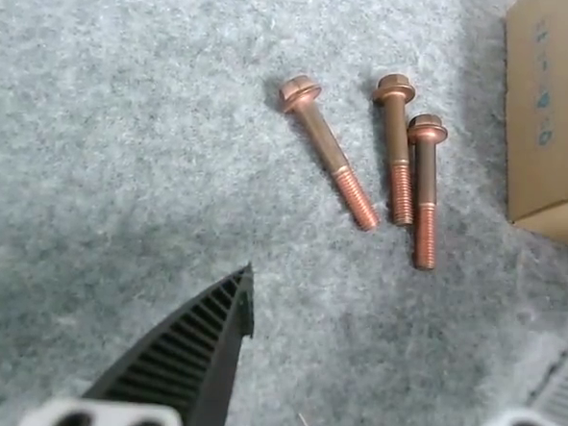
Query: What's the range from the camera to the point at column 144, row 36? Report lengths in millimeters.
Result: 202mm.
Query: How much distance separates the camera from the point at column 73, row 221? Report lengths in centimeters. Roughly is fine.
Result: 16cm.
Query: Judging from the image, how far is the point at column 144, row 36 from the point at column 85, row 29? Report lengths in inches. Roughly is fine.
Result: 1in.
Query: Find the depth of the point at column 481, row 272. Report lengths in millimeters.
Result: 210mm.
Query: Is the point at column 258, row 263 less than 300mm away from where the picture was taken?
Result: Yes.
